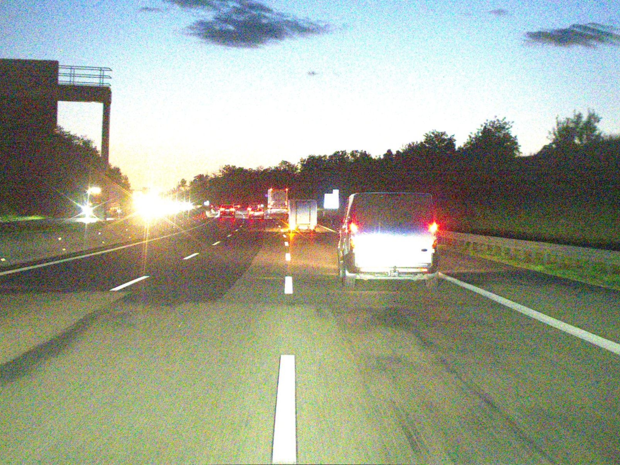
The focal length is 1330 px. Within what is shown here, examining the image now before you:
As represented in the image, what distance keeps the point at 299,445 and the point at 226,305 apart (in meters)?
13.3

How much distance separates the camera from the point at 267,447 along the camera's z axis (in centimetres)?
883

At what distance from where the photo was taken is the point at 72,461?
8.18 meters

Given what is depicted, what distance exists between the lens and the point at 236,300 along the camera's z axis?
23.2m

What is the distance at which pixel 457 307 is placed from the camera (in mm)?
22140

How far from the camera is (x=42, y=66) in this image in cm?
6845

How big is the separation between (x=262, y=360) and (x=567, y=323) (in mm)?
6548

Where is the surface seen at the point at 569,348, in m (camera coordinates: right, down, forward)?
(3.02, 1.34, 15.50)

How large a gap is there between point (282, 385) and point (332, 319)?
738cm

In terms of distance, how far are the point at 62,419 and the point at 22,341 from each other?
6.07 m

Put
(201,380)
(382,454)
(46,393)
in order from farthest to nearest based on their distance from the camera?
(201,380) > (46,393) > (382,454)

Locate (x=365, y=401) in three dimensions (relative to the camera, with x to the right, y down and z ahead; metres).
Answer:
(0.47, 1.40, 11.04)

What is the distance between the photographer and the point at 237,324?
18447mm

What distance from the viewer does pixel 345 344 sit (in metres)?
15.9

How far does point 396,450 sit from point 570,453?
1131mm

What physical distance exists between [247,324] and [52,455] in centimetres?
1020

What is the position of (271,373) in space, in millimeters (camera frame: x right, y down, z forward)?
(-377, 1353, 12822)

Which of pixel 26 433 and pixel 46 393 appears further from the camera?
pixel 46 393

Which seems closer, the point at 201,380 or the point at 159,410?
the point at 159,410

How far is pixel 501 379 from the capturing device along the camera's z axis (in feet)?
41.3

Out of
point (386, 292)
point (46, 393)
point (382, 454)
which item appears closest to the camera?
point (382, 454)

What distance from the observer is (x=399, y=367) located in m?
13.5

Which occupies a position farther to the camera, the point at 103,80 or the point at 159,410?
the point at 103,80
